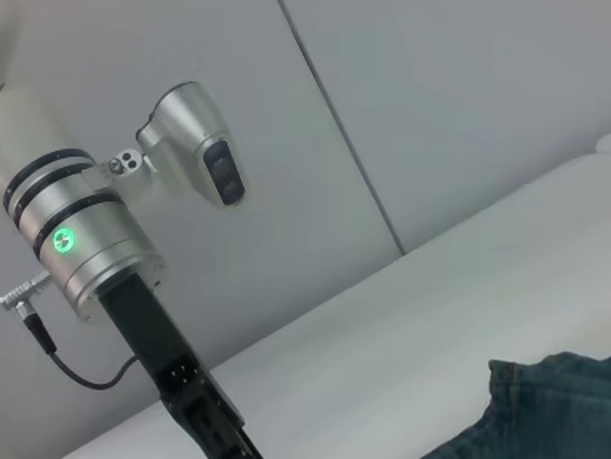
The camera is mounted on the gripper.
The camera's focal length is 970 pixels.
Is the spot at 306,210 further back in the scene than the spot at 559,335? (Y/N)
Y
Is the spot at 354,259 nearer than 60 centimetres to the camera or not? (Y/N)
N
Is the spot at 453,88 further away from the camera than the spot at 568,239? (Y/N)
Y
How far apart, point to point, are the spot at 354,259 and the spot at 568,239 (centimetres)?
about 22.3 centimetres
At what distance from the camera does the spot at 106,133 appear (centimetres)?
about 81.2 centimetres
